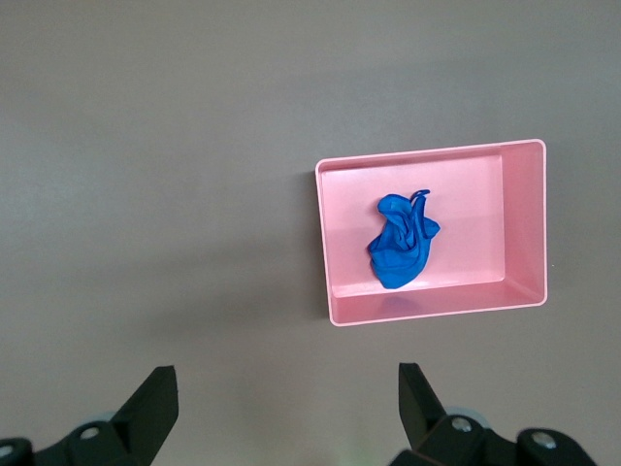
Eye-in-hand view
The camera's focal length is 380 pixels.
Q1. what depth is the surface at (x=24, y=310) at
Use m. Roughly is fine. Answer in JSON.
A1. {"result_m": 0.64}

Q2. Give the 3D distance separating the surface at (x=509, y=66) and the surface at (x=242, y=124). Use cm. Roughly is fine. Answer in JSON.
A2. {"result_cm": 43}

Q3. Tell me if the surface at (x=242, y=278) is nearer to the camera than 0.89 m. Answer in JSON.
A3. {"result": true}

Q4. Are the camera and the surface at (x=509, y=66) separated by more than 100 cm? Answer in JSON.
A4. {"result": false}

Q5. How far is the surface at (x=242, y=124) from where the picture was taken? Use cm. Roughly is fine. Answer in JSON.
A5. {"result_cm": 60}

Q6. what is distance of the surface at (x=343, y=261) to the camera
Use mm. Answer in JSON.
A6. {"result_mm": 632}

